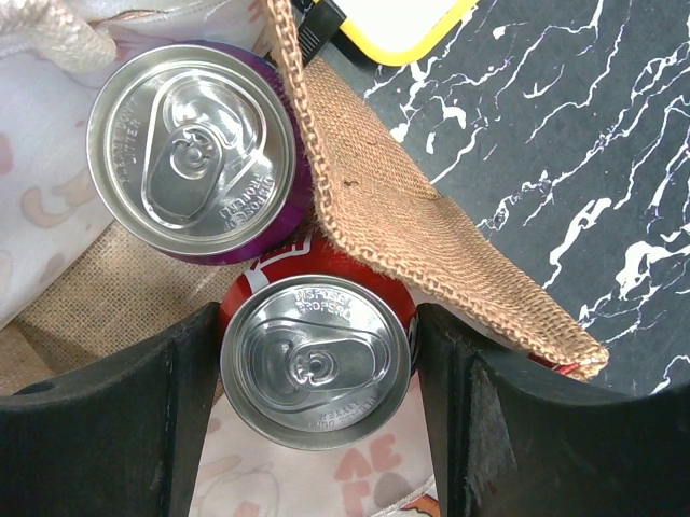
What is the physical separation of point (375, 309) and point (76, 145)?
4.29 inches

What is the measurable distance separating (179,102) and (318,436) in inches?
4.08

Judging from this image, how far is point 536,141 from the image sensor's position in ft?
0.801

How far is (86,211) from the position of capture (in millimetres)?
169

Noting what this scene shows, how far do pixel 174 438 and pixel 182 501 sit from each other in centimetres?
1.9

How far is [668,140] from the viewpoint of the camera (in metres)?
0.256

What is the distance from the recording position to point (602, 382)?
297mm

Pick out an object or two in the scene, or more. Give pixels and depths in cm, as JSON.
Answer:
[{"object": "red can", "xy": [315, 361], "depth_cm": 12.3}, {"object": "purple can", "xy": [192, 151], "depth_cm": 11.1}]

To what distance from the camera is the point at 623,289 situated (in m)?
0.279

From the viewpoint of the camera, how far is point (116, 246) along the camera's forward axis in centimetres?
21.7

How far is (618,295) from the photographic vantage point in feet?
0.918

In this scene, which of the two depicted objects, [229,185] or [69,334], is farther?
[69,334]

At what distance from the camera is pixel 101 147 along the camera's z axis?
0.348 feet

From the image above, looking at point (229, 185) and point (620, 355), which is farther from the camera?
point (620, 355)

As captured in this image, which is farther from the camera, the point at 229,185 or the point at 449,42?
the point at 449,42

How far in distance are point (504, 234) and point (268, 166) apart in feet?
0.604

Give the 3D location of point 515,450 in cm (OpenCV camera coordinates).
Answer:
(2.8, 3.1, 6.9)

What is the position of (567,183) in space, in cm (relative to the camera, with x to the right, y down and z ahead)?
(13.4, -4.8, 25.4)
